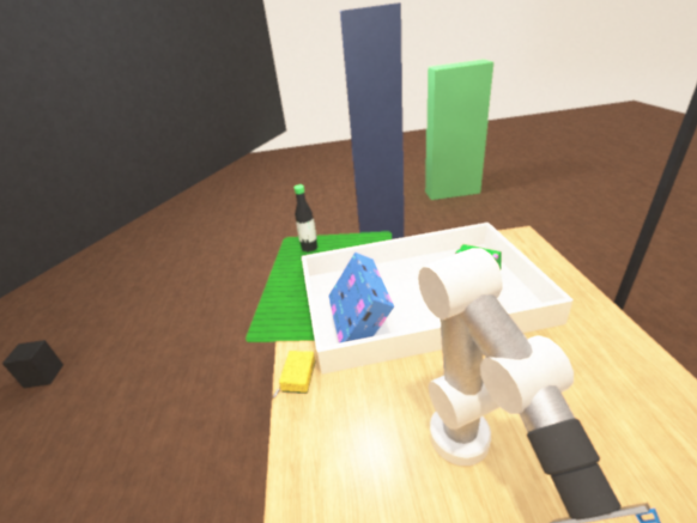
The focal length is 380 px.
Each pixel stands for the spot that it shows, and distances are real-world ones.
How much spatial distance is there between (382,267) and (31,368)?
201.5 cm

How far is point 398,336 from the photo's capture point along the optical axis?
853 mm

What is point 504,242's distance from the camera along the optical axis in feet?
3.70

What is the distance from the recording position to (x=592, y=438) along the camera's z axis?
700 mm

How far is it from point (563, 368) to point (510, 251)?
634 millimetres

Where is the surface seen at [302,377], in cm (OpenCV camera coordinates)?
(-10.1, 25.5, 82.7)

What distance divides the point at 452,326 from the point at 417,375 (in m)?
0.33

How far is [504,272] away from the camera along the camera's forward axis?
1.12m

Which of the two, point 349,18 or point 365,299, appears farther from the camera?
point 349,18

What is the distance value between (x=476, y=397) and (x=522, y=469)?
182 millimetres

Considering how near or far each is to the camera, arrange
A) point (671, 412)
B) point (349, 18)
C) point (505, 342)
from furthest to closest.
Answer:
1. point (349, 18)
2. point (671, 412)
3. point (505, 342)

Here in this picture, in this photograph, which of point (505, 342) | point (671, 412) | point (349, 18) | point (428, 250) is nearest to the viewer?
point (505, 342)

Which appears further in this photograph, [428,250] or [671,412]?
[428,250]

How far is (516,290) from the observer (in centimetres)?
105.1

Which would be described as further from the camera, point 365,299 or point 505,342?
point 365,299

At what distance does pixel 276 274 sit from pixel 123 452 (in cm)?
120.7

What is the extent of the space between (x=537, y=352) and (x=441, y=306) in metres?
0.14

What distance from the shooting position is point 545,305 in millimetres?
887

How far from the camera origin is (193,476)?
5.098ft

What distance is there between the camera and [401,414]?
2.532 feet

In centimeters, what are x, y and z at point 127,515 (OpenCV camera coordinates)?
(-86.0, 99.1, 145.0)

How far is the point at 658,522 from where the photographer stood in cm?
41.9

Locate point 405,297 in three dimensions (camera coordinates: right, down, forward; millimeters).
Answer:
(159, 102, 1068)
